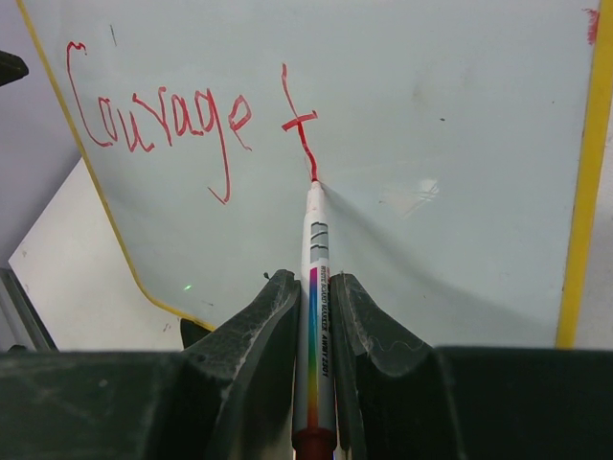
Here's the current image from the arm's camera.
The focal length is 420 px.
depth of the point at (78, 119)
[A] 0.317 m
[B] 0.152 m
A
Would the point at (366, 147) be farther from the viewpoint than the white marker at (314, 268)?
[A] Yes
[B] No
A
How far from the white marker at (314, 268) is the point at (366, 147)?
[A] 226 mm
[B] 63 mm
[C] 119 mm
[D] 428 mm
B
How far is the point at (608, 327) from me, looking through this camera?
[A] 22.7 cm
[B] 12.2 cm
A
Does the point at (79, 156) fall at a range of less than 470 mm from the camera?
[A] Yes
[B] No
B
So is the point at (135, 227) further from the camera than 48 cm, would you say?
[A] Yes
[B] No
B
